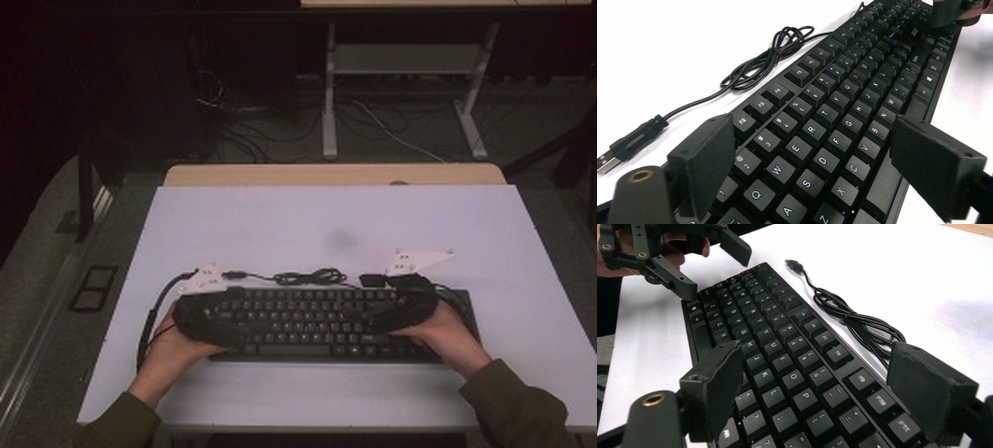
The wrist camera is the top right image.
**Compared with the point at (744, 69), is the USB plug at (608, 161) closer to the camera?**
Yes.

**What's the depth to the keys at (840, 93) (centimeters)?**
16.7 cm.

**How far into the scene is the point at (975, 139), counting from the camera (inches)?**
7.3 in.

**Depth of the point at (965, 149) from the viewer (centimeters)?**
6.3 cm.

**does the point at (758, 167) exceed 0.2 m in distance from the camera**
No.

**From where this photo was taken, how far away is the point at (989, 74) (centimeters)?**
25.7 cm.

